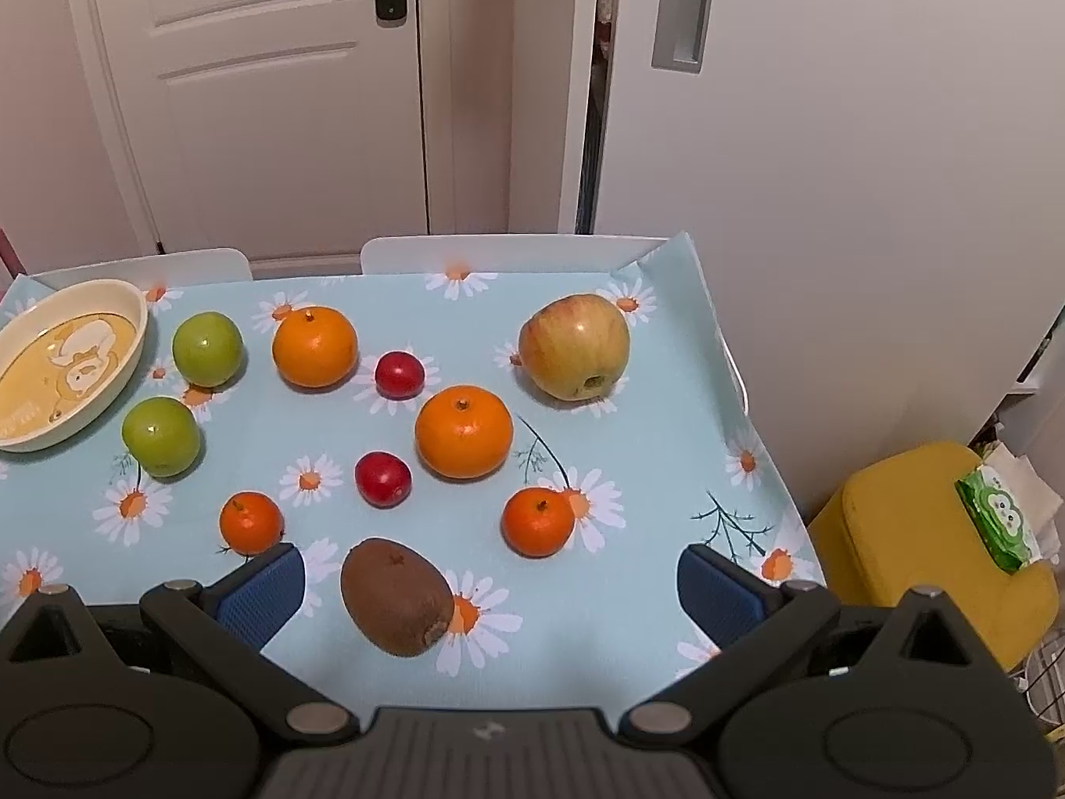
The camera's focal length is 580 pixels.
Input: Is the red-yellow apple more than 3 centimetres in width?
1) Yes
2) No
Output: 1
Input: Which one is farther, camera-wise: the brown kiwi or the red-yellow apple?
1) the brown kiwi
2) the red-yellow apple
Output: 2
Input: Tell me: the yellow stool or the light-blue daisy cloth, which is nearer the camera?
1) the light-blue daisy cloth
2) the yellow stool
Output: 1
